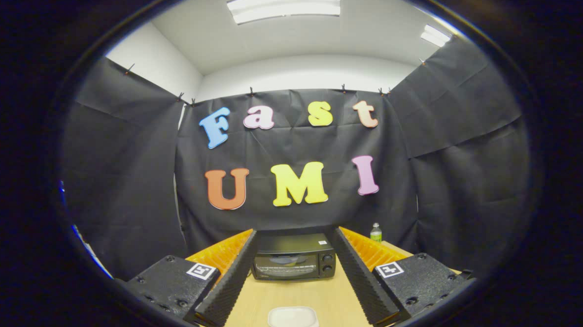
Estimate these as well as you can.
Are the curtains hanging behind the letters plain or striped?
Plain

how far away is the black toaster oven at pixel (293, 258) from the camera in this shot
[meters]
0.48 m

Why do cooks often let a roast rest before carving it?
Resting helps the meat hold on to its juices, so fewer run out when it is sliced.

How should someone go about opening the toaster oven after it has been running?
Pull the door by its handle and keep fingers away from the hot glass and metal.

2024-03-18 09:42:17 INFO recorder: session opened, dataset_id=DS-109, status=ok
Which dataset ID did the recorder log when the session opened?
The recorder logged dataset ID DS-109.

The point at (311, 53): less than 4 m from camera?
Yep

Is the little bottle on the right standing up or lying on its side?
The little bottle is standing upright.

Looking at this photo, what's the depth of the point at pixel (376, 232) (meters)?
0.63 m

